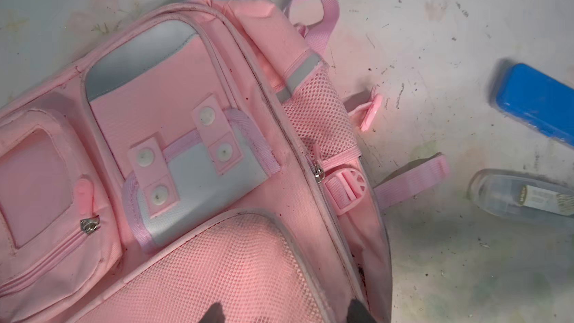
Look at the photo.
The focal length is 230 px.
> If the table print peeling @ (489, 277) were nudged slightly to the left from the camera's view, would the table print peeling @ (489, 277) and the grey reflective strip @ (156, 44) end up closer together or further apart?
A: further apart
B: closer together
B
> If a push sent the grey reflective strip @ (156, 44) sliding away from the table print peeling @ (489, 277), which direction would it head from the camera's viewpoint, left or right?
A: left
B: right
A
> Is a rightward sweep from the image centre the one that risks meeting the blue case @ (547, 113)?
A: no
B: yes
B
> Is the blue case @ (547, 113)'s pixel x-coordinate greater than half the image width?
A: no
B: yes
B
